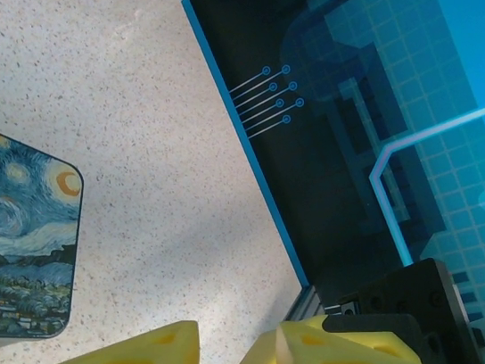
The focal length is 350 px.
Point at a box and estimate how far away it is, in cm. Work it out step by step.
Location: (10, 238)
Endpoints: (15, 140), (15, 341)
Apparent size = 341 - 140 = 201 px
True size ≈ 13.1 cm
Distance from the camera = focal length * true size / apparent size = 350 * 13.1 / 201 = 22.8 cm
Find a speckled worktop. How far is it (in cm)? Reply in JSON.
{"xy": [126, 104], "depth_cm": 46.4}
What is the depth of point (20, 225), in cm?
22.2
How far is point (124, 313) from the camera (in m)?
0.355
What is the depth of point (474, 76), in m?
0.581
